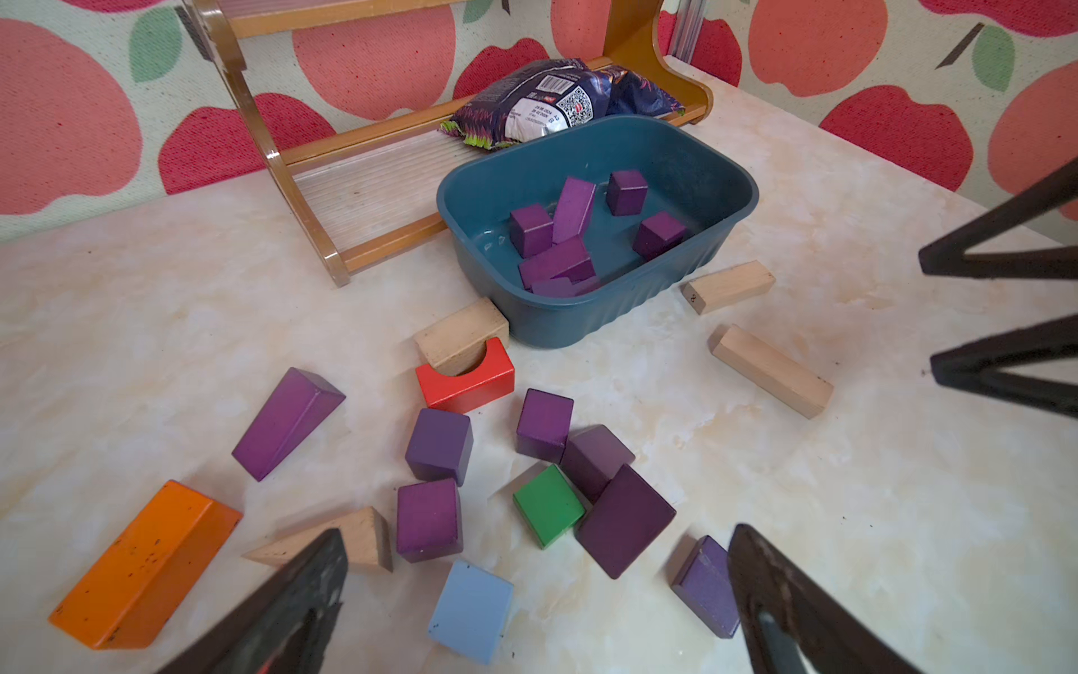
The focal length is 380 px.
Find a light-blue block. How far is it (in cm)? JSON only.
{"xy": [469, 616], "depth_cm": 16.5}
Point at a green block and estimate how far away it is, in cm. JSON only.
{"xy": [548, 504], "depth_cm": 20.8}
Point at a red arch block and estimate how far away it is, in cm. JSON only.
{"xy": [466, 391], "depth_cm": 23.4}
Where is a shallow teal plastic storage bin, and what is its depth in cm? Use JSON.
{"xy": [702, 188], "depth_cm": 34.0}
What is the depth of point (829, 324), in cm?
31.2
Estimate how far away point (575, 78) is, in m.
0.365
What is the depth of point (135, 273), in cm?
31.2
